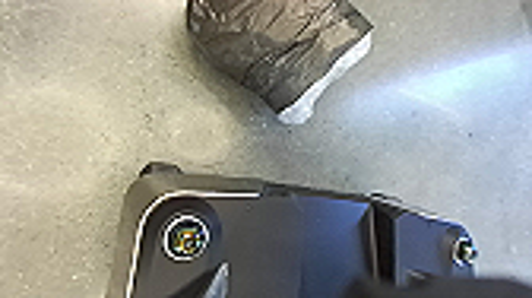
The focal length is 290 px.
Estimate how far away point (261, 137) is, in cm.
72.2
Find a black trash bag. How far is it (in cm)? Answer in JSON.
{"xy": [286, 45], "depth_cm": 49.1}
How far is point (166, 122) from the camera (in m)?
0.634
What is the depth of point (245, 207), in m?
0.401
